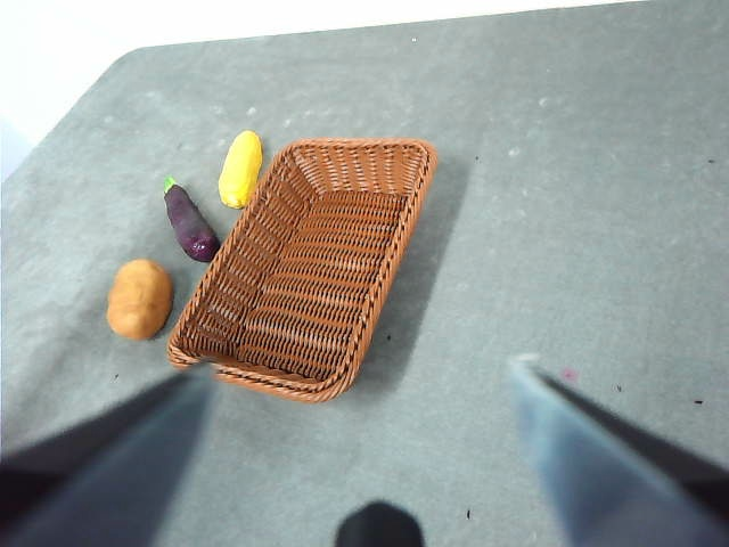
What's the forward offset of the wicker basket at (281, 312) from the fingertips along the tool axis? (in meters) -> About 0.368 meters.
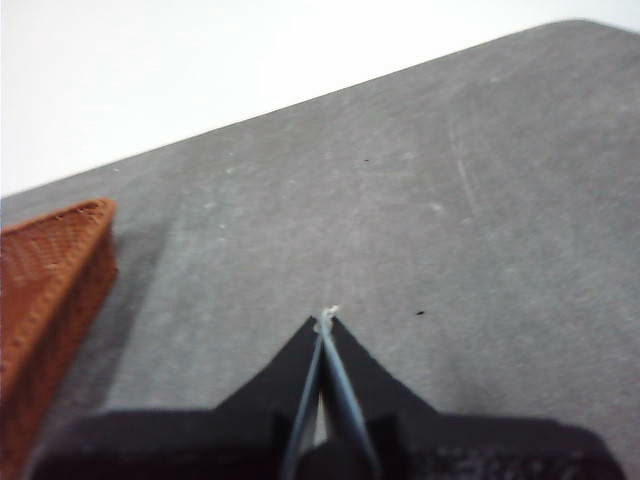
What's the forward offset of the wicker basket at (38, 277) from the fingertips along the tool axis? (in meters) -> About 0.311 meters.
